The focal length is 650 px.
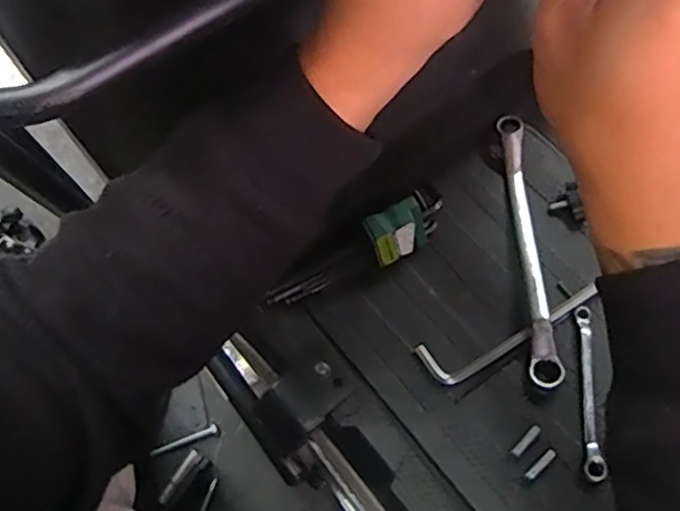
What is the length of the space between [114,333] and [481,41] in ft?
1.21

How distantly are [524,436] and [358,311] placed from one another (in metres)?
0.17

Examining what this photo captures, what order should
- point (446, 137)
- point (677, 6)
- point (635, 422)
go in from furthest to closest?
point (446, 137) > point (635, 422) > point (677, 6)

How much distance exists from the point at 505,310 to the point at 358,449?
0.17 meters

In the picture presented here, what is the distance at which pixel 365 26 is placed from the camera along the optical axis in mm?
275

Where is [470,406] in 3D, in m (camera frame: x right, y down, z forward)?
(0.107, 0.123, 0.528)

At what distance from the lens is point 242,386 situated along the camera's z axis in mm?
577

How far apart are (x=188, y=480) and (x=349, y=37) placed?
709 millimetres

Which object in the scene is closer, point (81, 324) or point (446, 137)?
point (81, 324)

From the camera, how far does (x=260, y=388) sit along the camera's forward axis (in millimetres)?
557

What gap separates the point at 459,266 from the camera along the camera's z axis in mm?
580

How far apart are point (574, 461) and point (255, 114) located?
0.36 metres

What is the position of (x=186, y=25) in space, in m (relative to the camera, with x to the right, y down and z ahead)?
(-0.076, -0.114, 0.320)

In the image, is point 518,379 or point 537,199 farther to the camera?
point 537,199

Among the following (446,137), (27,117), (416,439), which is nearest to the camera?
(27,117)

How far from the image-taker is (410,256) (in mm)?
578

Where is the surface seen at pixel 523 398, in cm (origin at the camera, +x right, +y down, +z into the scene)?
(14.8, 11.6, 52.4)

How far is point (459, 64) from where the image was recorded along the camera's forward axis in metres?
0.53

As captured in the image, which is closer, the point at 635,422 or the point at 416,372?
the point at 635,422

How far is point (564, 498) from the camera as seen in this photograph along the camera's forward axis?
1.602 ft

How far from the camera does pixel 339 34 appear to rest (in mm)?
282

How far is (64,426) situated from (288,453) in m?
0.27

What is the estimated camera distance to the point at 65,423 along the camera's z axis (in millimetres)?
312
